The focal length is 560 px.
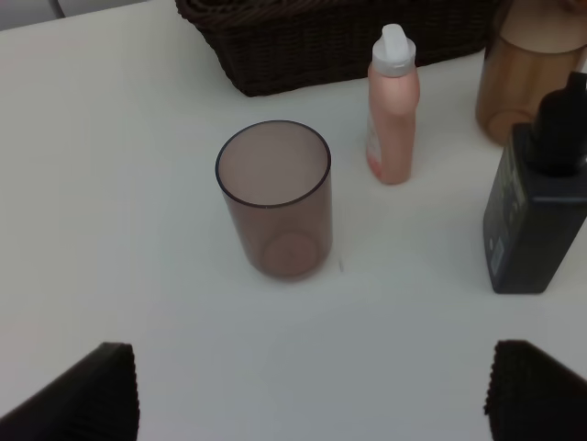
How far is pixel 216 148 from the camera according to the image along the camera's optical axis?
489 millimetres

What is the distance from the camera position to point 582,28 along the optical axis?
1.262ft

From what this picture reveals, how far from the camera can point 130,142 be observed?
0.496m

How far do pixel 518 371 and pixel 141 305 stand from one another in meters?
0.338

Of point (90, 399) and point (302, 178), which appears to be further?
point (302, 178)

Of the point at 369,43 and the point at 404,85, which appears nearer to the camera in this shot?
the point at 404,85

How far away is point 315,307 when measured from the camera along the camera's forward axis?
1.304 ft

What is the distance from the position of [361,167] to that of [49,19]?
1.299 feet

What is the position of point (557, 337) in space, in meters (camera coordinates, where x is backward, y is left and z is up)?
(-0.376, -0.177, -0.080)

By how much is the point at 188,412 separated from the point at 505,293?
0.755 feet

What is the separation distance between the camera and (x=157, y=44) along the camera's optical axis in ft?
1.876

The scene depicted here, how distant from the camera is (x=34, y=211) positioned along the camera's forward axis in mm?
456

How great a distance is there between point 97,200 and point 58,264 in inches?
2.45

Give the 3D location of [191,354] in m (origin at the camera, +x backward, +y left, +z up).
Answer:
(-0.382, 0.069, -0.093)

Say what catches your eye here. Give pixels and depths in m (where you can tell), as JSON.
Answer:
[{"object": "cup", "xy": [276, 197]}, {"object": "pink bottle", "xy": [393, 110], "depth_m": 0.384}, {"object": "pump bottle", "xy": [541, 211], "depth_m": 0.306}]

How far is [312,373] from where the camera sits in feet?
1.214

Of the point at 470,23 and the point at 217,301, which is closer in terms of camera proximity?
the point at 217,301

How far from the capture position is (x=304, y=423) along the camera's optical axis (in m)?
0.352
